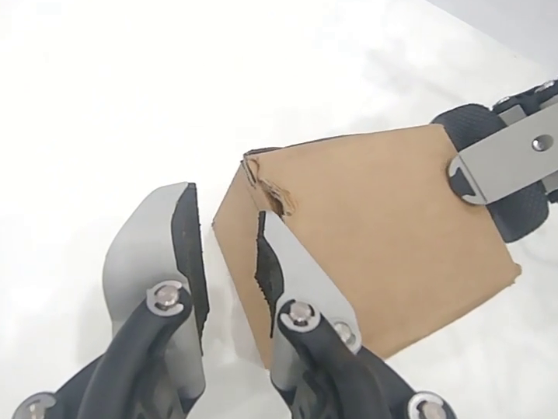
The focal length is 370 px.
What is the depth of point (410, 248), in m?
0.129
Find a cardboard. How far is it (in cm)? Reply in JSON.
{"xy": [372, 206], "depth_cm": 13.2}
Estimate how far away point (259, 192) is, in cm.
13.2
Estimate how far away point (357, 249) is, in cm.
12.6
